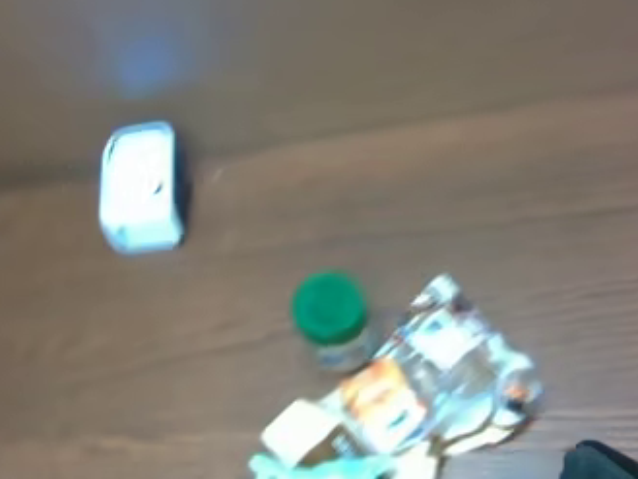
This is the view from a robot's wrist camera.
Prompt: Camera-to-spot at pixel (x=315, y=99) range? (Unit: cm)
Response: 75.3

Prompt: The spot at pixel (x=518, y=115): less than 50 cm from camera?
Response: no

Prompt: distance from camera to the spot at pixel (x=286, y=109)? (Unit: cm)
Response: 76.7

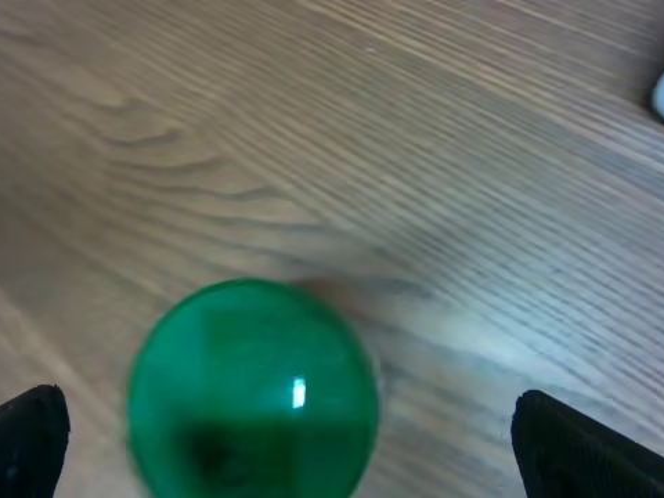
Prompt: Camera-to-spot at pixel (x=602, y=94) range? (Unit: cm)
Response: 20.0

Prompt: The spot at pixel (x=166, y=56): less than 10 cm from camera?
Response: no

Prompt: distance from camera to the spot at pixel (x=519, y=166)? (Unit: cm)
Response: 19.9

